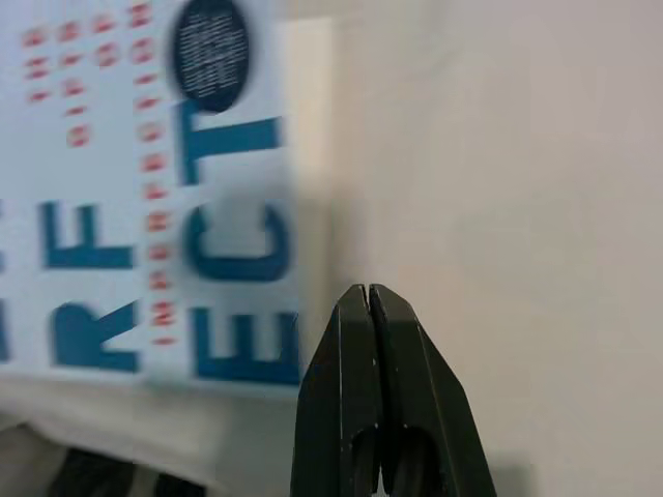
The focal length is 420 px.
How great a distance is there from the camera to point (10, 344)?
16.0cm

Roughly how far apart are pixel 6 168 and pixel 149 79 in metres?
0.07

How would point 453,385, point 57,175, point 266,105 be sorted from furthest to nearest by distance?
1. point 57,175
2. point 266,105
3. point 453,385

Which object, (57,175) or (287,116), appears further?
(57,175)

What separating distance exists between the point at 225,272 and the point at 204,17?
0.08 metres

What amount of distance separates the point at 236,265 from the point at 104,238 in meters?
0.05

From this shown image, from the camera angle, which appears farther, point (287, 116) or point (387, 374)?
point (287, 116)

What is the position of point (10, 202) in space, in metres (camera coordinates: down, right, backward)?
(-0.015, -0.119, -0.154)

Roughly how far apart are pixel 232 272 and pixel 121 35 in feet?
0.28

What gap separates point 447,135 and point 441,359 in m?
0.10

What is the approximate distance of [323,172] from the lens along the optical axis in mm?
153

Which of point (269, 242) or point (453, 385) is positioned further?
point (269, 242)

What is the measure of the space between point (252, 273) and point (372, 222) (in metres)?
0.04

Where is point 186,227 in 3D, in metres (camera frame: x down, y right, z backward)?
(-0.005, -0.047, -0.135)

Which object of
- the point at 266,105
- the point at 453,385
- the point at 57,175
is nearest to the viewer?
the point at 453,385

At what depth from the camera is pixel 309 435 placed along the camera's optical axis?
64mm

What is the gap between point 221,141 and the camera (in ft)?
0.42

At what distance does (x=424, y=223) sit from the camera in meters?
0.14

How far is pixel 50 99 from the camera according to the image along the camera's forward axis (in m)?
0.14

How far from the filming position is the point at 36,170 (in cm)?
14.9

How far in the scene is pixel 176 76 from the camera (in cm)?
13.0

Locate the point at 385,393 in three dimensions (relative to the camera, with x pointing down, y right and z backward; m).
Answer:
(0.026, 0.010, -0.072)

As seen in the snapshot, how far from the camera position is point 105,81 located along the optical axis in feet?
0.45
